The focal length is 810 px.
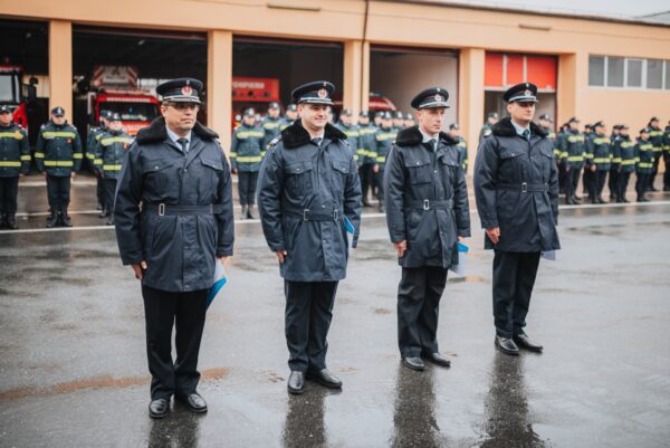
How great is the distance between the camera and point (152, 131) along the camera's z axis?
5285 mm

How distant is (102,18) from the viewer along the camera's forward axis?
2419 cm

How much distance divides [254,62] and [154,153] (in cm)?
3790

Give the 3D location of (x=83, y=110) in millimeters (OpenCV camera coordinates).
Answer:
(-9345, -4227, 30031)

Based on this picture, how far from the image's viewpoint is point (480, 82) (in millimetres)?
30609

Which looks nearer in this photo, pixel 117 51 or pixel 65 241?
pixel 65 241

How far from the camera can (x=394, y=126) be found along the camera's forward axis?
21.2 metres

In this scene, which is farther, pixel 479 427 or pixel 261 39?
pixel 261 39

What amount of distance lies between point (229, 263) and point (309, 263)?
18.5 feet

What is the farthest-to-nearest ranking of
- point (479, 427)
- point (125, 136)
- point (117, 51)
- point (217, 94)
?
1. point (117, 51)
2. point (217, 94)
3. point (125, 136)
4. point (479, 427)

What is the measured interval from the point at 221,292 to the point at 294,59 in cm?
3182

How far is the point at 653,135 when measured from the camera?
2434cm

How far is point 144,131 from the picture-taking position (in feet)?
17.4

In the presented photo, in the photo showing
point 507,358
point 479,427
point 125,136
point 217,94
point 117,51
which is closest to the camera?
point 479,427

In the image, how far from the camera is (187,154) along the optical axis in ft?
17.5

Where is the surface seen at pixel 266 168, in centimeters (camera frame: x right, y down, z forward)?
(-50, -41, 593)

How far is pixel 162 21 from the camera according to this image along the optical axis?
24969 millimetres

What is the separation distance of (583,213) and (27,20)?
55.2ft

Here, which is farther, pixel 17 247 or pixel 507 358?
pixel 17 247

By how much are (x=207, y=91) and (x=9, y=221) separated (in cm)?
1416

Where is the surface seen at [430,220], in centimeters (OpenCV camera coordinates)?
(77, -3, 650)

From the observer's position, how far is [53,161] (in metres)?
15.3

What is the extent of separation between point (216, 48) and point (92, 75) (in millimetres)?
5936
